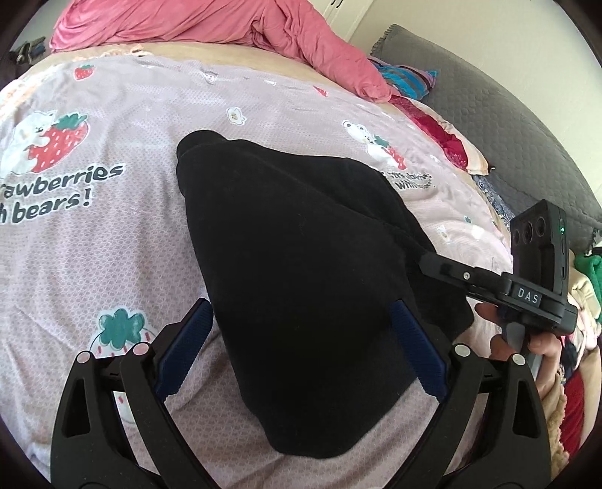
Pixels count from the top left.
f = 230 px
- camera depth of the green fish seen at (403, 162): not found
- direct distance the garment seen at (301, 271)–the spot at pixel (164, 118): 0.260m
